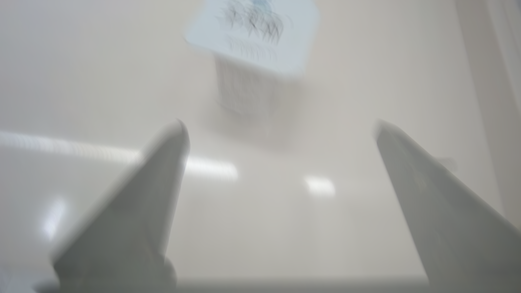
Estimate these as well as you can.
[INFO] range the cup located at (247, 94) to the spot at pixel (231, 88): 1 cm
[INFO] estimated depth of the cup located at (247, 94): 16 cm
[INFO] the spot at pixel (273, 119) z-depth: 19 cm
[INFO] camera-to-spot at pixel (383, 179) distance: 19 cm
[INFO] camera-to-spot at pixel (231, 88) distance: 16 cm
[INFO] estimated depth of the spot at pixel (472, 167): 20 cm
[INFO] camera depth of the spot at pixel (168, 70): 20 cm
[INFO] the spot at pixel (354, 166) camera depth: 19 cm
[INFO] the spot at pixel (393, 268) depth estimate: 16 cm
